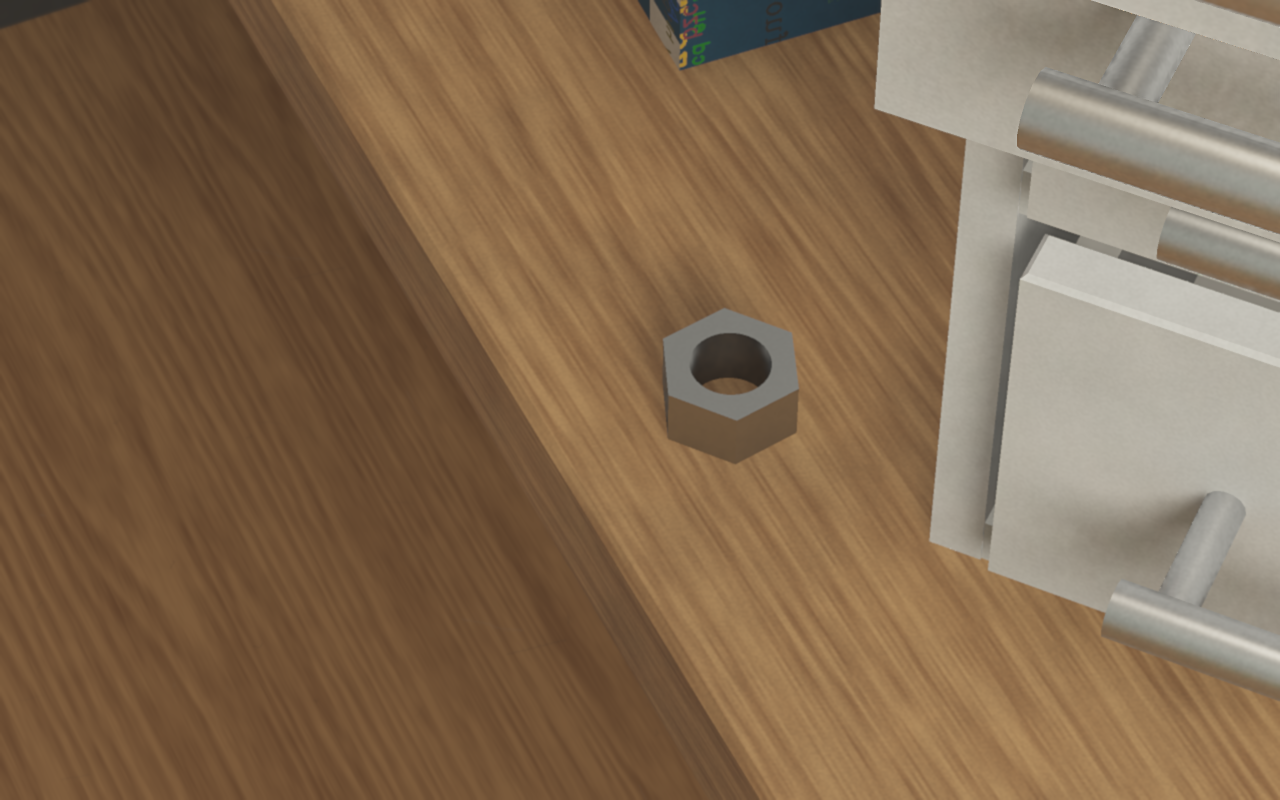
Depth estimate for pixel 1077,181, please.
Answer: 67.9 centimetres
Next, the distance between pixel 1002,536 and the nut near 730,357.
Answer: 8.0 centimetres
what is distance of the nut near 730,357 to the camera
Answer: 80.7 centimetres
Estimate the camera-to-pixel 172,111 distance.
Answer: 173.7 centimetres
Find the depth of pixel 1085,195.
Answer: 68.1 centimetres
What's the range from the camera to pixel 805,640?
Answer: 76.9 centimetres
